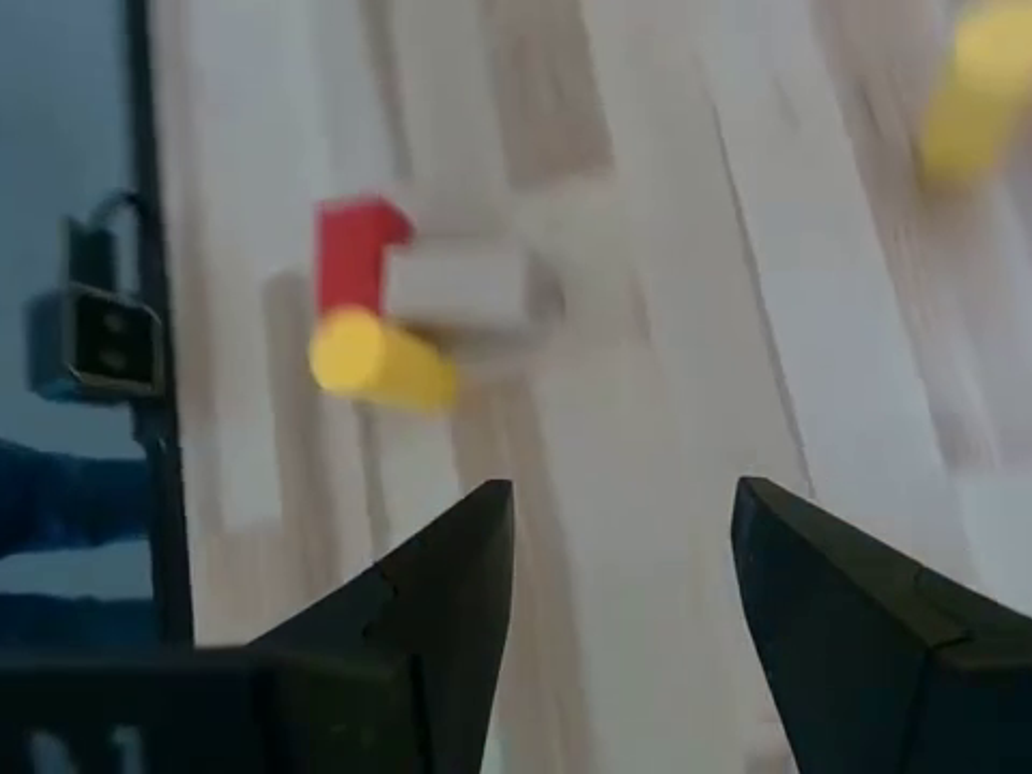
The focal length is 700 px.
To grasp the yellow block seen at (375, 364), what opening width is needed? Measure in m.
Probably around 0.027 metres.
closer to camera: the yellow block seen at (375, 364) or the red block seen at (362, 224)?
The yellow block, it seems.
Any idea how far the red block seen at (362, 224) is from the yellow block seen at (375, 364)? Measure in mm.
Estimated: 77 millimetres.
